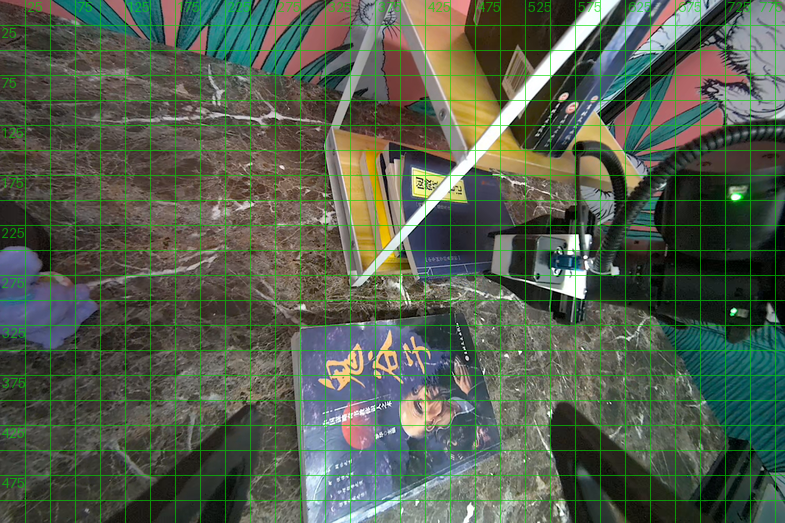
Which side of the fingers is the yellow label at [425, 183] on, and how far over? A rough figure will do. 29 millimetres to the right.
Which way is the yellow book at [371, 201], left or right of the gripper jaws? Left.
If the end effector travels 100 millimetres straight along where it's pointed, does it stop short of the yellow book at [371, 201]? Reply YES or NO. YES.
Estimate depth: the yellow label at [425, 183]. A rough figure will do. About 345 millimetres.
